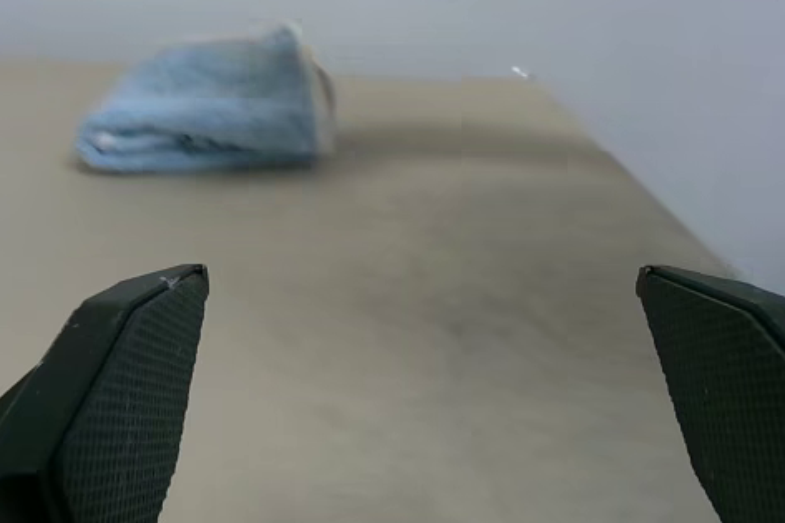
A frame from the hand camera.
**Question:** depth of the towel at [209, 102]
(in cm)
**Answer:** 38.3 cm

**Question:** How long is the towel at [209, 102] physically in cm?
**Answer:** 13.9 cm

